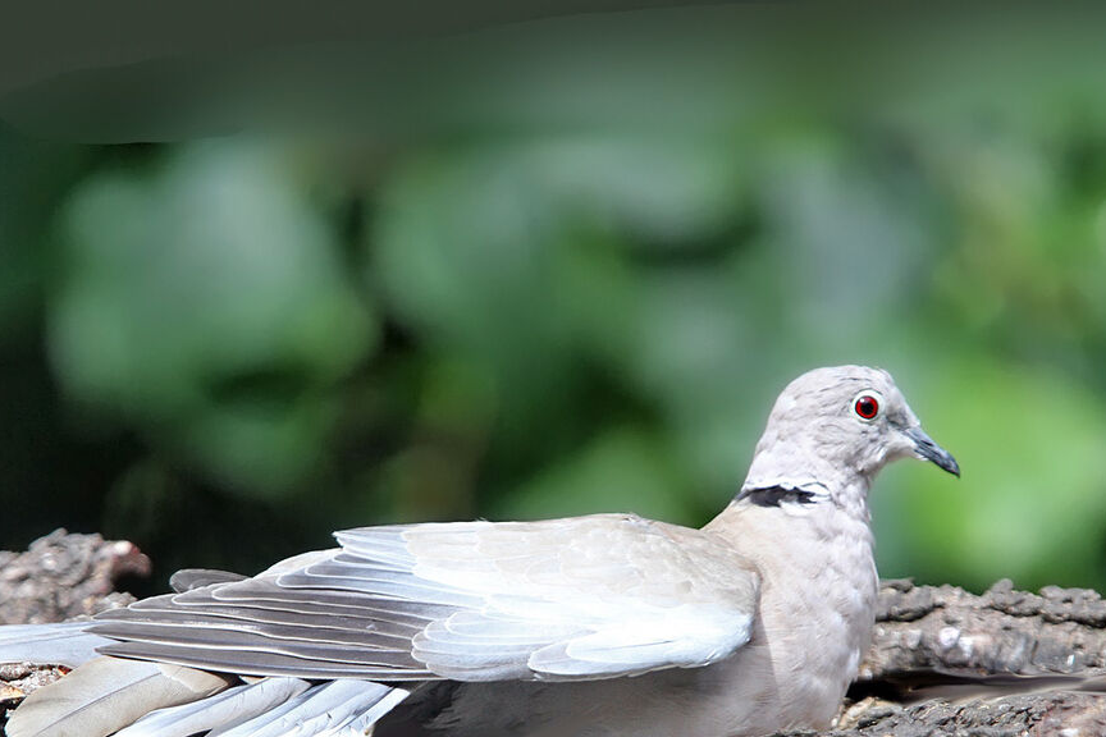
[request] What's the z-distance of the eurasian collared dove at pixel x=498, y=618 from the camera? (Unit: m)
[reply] Somewhere near 0.535 m.
